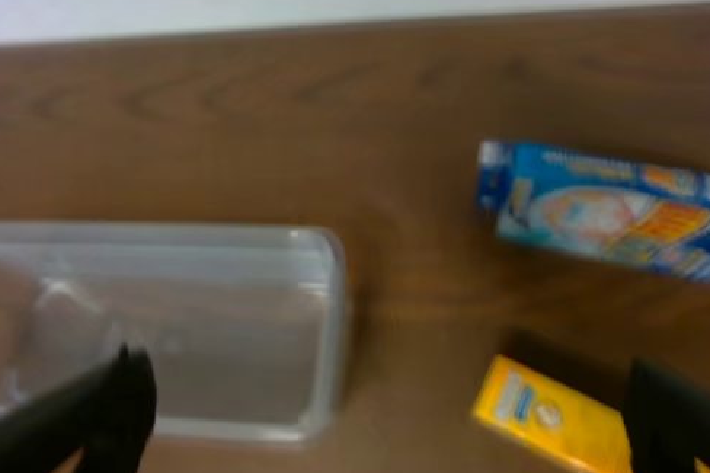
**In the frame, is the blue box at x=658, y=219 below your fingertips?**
no

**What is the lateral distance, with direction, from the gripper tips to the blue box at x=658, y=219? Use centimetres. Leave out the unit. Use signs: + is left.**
-18.4

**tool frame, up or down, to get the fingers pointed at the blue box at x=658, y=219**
down

